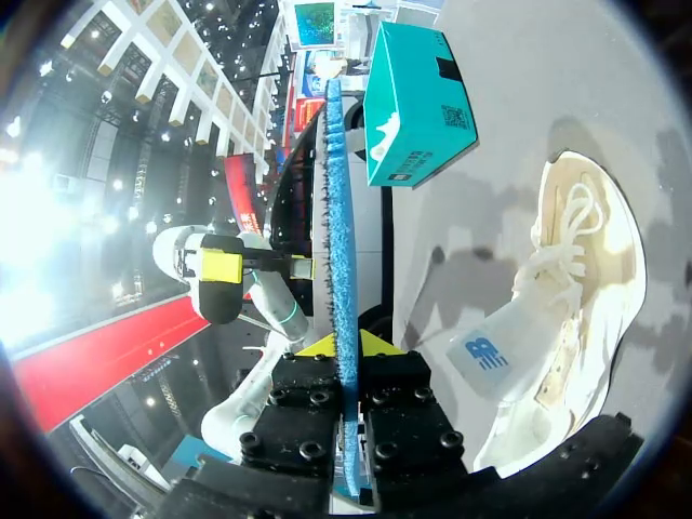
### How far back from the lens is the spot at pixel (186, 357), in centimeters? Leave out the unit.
411.3

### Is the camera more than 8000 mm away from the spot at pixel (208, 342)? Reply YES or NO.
NO

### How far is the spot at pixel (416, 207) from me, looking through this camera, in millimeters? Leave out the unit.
650

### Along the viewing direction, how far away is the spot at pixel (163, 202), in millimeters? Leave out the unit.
3707

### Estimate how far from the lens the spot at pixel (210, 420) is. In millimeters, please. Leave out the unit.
328

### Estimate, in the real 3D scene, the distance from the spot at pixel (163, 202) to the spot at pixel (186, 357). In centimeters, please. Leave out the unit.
371.0

